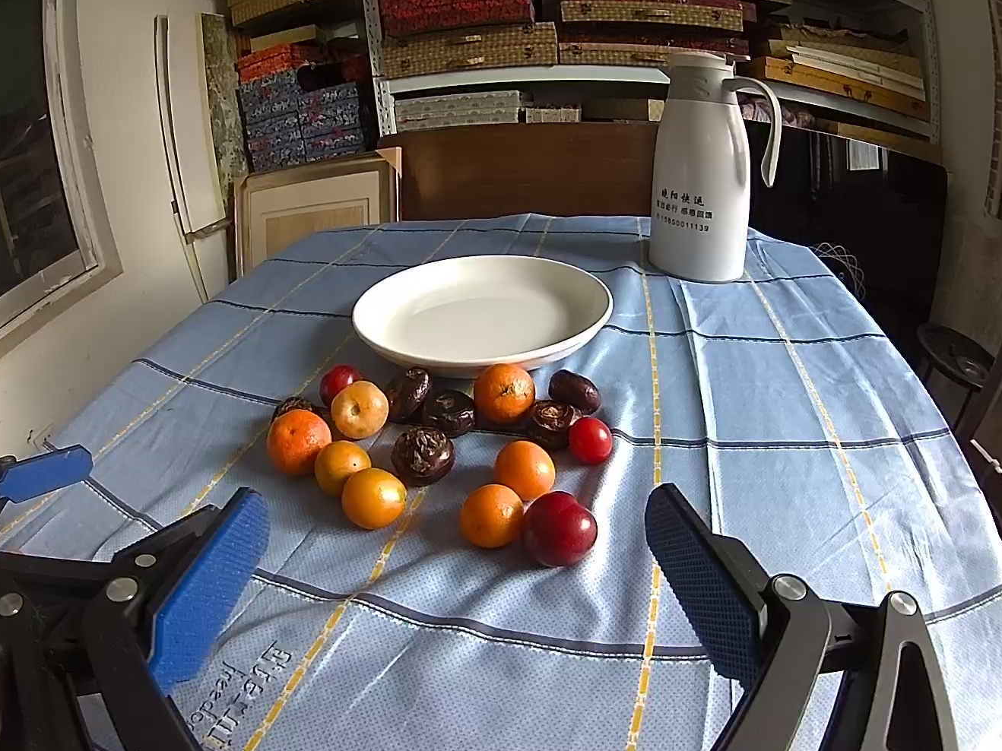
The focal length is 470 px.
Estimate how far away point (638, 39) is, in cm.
105.9
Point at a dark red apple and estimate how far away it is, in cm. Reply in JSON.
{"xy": [556, 531], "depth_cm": 22.4}
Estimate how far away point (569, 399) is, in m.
0.33
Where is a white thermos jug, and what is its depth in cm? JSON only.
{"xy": [699, 178], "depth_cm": 49.1}
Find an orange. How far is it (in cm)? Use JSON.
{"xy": [493, 511], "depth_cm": 24.3}
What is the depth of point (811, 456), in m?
0.27
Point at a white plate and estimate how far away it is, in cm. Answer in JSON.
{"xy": [463, 315], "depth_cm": 50.2}
